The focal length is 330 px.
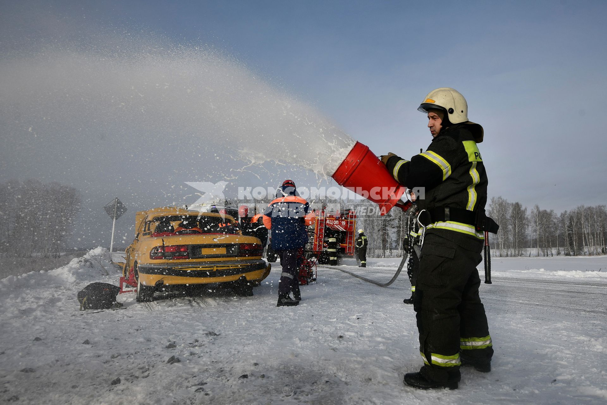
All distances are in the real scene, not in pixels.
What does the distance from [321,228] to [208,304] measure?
32.0 feet

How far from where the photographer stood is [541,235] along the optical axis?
1900 inches

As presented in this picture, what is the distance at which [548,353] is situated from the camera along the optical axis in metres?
2.75

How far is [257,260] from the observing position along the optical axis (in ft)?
17.8

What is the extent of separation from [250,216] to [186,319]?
9.02 m

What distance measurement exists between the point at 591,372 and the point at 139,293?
524cm

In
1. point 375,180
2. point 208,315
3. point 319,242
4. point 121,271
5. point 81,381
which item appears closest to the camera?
point 81,381

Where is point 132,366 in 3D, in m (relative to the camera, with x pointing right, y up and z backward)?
(-1.25, -1.20, -2.39)

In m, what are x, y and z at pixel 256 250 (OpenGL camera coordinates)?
(-0.79, -0.80, -5.49)

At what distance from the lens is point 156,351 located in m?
2.73

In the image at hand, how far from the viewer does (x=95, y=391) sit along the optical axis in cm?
198

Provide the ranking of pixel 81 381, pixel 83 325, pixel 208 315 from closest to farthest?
pixel 81 381 < pixel 83 325 < pixel 208 315

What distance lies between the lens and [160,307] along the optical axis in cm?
465

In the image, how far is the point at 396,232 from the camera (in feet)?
144

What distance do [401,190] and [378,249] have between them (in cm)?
4317

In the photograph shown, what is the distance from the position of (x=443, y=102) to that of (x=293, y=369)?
2.31 metres

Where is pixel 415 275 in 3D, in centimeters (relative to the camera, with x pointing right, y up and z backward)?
(159, -103, -465)

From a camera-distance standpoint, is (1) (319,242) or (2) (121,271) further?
(1) (319,242)

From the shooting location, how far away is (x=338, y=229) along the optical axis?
15.5 meters

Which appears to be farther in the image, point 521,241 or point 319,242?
point 521,241

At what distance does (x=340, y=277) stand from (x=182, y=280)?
549cm

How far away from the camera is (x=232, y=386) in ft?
6.85

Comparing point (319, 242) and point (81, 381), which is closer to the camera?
point (81, 381)
